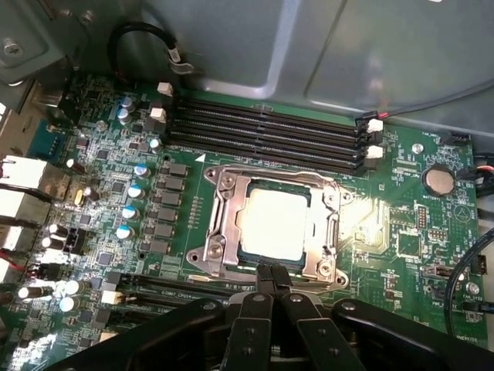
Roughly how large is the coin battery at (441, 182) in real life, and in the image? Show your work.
Real size ~ 2.2 cm
Edge pixels: (429, 168), (450, 193)
Apparent size = sqrt((450 - 429)**2 + (193 - 168)**2) = 33 px
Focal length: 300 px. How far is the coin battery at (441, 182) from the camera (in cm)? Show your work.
Distance = focal length * real size / apparent size = 300 * 2.2 / 33 = 20.0 cm
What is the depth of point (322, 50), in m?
0.172
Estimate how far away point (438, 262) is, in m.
0.200
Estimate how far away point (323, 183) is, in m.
0.208
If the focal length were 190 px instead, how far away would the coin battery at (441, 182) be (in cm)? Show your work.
Distance = focal length * real size / apparent size = 190 * 2.2 / 33 = 12.7 cm
